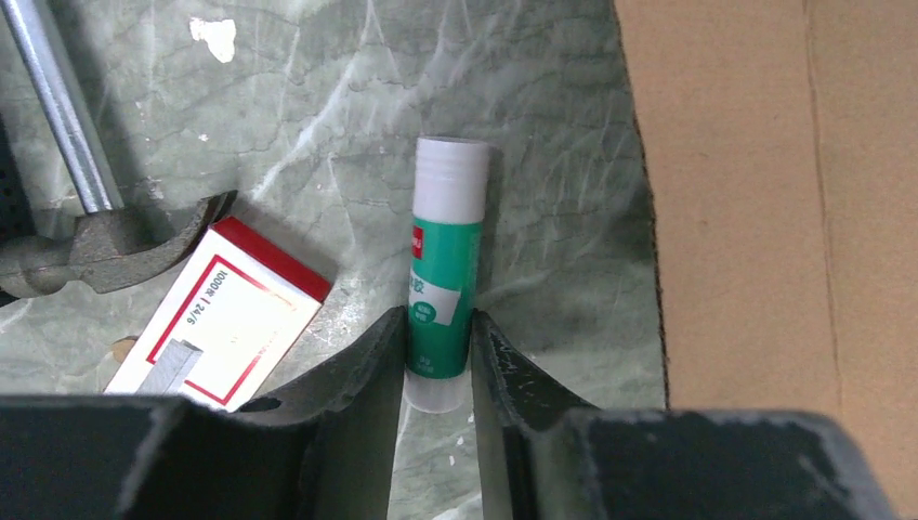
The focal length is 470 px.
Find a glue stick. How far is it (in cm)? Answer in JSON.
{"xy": [450, 163], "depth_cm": 12.0}
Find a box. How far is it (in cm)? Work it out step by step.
Position in the image: (244, 298)
Edges: (163, 301), (271, 369)
Span in pixels = sqrt((271 - 163)^2 + (369 - 301)^2) = 128 px
True span ≈ 3.6 cm
Depth = focal length * true span / span in pixels = 470 * 3.6 / 128 = 13.2 cm
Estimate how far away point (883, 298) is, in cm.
10.1
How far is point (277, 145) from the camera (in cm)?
13.4
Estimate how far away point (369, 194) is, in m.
0.14
